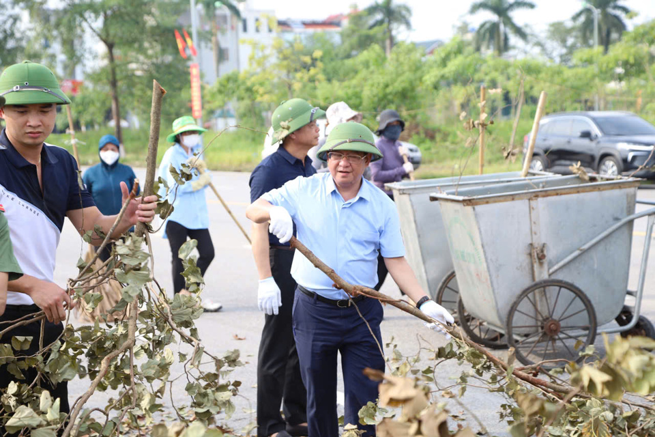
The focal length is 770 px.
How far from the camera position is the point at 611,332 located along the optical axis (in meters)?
5.91

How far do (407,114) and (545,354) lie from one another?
66.0ft

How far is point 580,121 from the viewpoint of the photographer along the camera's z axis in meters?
17.8

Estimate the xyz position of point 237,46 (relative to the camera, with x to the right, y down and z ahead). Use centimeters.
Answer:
(-898, -1704, 7644)

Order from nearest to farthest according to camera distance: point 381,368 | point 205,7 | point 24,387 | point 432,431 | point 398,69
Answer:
point 432,431 → point 24,387 → point 381,368 → point 398,69 → point 205,7

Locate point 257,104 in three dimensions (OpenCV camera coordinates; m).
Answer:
(-3.47, -5.66, 38.16)

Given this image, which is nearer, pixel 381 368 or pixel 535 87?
pixel 381 368

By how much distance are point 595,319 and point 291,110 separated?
2699 millimetres

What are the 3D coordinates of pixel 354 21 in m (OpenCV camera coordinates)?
(2.18, -15.93, 62.28)

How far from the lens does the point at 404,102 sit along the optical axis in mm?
25562

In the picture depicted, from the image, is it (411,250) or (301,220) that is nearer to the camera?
(301,220)

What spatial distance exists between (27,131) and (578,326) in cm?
397

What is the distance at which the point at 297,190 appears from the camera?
3.65 meters

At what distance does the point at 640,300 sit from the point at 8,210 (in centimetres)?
440

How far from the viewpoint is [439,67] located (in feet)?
97.2

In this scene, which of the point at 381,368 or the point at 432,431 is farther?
the point at 381,368

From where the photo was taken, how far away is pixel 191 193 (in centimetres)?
737

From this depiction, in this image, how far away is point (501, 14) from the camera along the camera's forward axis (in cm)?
5900

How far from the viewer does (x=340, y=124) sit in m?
3.65

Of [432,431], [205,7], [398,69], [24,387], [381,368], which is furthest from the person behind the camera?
[205,7]

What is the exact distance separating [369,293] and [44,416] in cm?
132

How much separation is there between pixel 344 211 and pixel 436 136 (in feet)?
80.1

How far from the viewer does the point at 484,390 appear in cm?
524
